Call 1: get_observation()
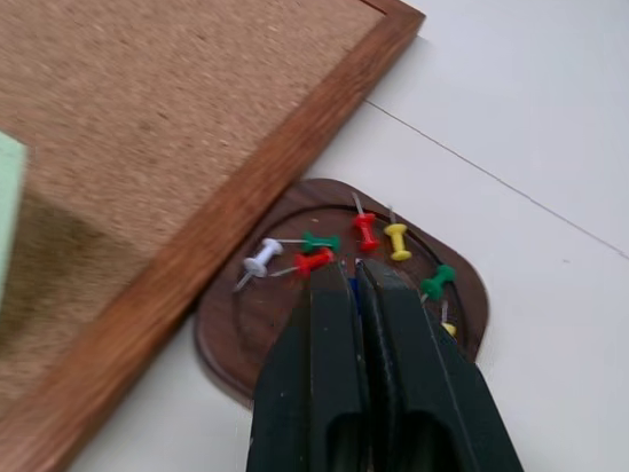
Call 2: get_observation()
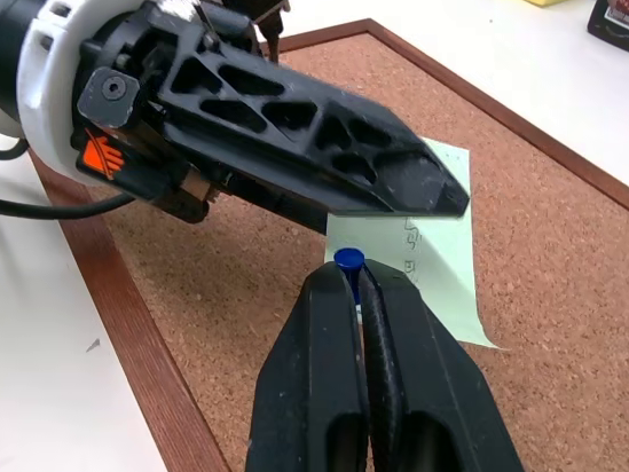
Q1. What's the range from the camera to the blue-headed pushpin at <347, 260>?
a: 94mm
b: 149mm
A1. a

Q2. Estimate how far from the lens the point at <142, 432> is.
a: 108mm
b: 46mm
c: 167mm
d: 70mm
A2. c

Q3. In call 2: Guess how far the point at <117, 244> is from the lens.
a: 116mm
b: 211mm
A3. b

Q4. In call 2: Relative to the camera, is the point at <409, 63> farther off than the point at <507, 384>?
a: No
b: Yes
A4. b

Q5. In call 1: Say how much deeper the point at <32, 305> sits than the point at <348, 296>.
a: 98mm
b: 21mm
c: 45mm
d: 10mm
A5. c

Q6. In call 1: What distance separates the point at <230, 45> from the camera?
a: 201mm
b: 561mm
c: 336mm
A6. a

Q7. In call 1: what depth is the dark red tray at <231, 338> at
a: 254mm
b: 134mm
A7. b

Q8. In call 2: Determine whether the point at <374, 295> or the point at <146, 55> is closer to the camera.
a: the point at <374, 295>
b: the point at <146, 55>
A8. a

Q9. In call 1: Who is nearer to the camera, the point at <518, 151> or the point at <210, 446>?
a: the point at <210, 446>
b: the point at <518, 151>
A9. a

